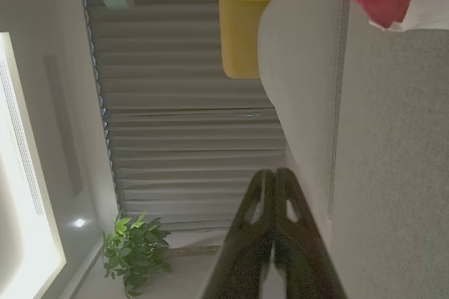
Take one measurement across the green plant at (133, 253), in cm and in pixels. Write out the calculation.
Actual span: about 73.8 cm
Opposite edges: (105, 275), (163, 230)
Span in the image = sqrt((163 - 105)^2 + (275 - 230)^2) = 73 px
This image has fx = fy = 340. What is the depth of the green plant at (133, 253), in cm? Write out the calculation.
Depth = focal length * actual span / span in the image = 340 * 73.8 / 73 = 343.7 cm
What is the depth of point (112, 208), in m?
4.064
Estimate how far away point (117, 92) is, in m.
3.666
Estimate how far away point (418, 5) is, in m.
0.187
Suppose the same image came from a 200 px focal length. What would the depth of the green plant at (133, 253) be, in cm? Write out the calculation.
Depth = focal length * actual span / span in the image = 200 * 73.8 / 73 = 202.2 cm
